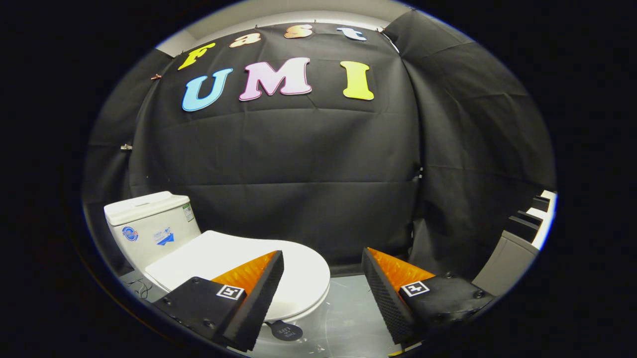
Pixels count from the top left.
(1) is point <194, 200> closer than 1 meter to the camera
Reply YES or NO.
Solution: YES
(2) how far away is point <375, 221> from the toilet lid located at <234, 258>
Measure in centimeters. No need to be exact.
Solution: 69 centimeters
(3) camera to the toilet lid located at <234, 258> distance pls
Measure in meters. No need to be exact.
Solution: 0.33 meters
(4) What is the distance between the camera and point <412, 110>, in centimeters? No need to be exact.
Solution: 76 centimeters
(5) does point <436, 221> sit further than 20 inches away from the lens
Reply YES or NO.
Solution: YES
